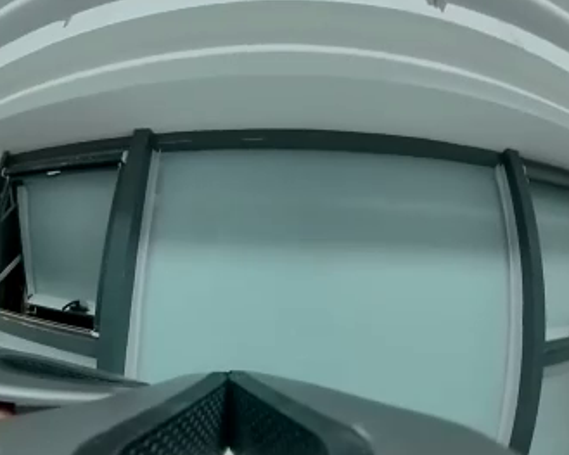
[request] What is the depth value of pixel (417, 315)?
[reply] 93.3 cm
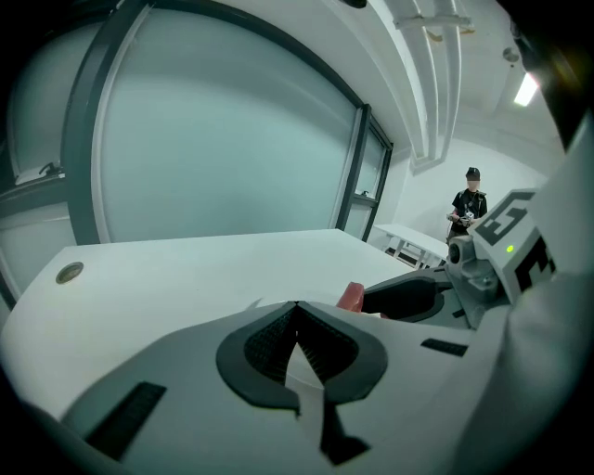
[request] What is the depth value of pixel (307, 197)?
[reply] 100.3 cm
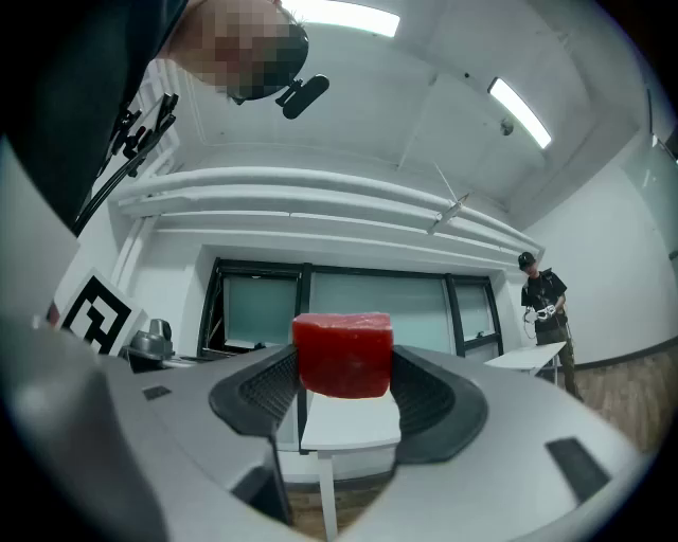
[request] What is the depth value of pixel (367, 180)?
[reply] 93.0 cm
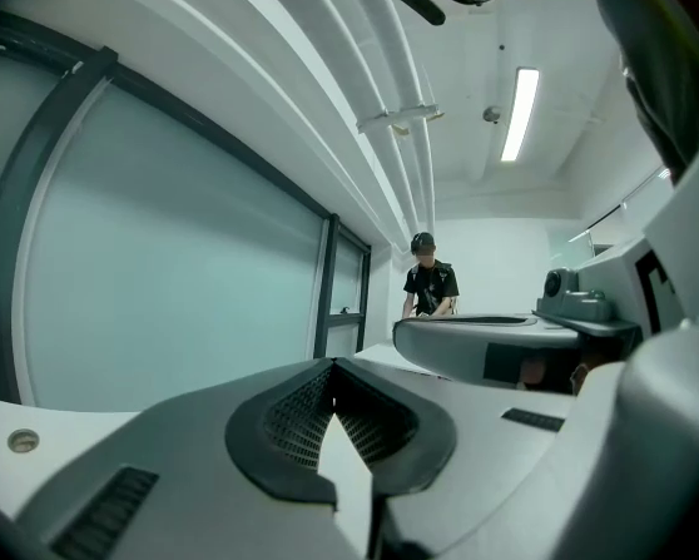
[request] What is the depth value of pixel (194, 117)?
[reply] 47.1 cm
